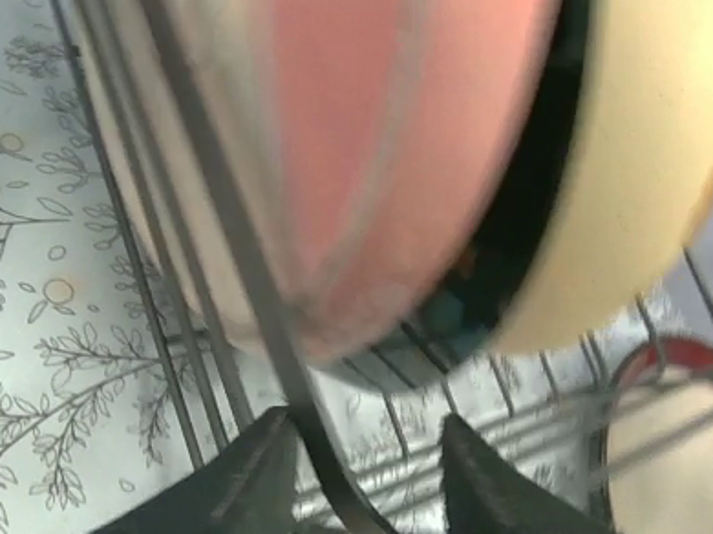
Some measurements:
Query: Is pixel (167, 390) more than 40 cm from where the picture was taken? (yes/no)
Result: no
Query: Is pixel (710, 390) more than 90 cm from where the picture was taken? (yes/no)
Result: no
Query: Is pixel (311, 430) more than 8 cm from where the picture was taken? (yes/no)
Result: yes
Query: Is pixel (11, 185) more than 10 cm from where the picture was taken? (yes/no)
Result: yes
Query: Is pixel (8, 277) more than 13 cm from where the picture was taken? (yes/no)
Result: yes
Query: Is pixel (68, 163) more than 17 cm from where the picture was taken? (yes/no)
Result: yes
